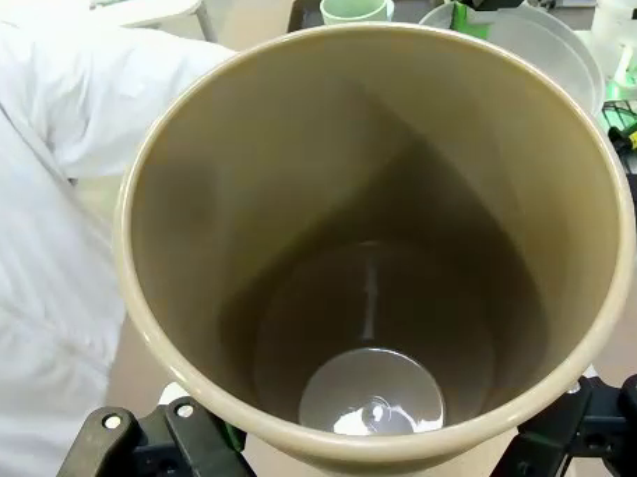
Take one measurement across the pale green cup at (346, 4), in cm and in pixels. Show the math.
Real span ~ 9.2 cm
Endpoints: (320, 6), (391, 2)
Apparent span = sqrt((391 - 320)**2 + (6 - 2)**2) = 71 px
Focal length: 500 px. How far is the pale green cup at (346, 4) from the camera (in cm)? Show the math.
Distance = focal length * real span / apparent span = 500 * 9.2 / 71 = 64.8 cm
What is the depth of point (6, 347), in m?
0.37
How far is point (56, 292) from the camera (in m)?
0.45
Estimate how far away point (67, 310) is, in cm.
45.8
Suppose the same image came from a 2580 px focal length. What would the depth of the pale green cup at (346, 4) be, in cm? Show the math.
Distance = focal length * real span / apparent span = 2580 * 9.2 / 71 = 334.3 cm
